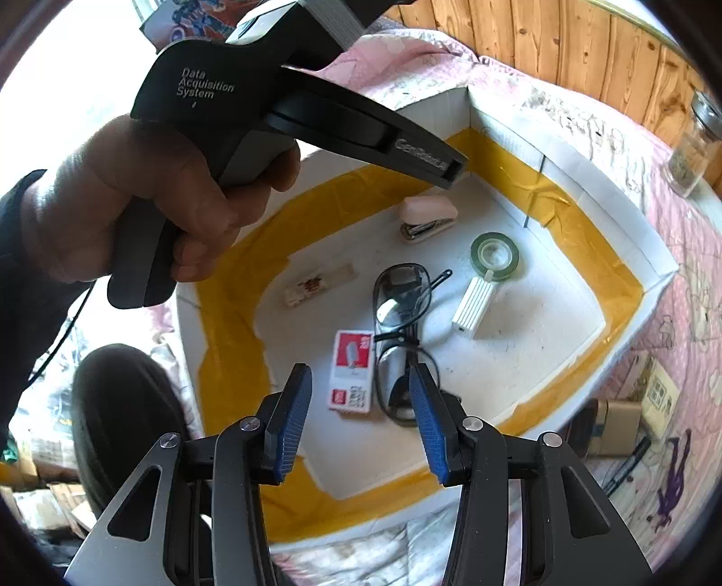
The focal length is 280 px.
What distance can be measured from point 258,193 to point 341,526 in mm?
169

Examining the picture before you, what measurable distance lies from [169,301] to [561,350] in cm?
48.8

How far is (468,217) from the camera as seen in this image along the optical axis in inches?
10.28

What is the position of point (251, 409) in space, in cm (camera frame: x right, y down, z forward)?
(-8.3, 8.7, 19.6)

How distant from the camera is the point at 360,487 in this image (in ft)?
0.67

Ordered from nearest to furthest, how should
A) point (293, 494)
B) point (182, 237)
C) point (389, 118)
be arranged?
point (389, 118) < point (182, 237) < point (293, 494)

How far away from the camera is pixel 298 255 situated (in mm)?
268

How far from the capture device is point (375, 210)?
0.873ft

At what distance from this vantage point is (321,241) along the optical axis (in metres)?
0.27

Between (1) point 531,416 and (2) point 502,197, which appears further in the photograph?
(2) point 502,197

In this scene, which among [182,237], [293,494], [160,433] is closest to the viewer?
[182,237]

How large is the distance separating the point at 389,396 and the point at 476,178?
0.24 metres

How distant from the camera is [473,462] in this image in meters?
0.06

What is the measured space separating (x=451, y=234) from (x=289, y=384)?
223 millimetres

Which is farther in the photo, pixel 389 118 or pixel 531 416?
pixel 531 416

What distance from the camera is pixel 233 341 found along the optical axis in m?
0.23

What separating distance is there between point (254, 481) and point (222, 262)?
0.682 feet

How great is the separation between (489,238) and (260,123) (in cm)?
23.4

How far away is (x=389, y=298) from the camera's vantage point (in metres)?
0.25

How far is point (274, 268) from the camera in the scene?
26.6 cm

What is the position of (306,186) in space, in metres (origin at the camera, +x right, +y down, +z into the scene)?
(-0.040, -0.089, 0.208)

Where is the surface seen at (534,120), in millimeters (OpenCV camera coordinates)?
(130, -131, 142)

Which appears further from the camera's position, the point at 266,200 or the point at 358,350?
the point at 358,350
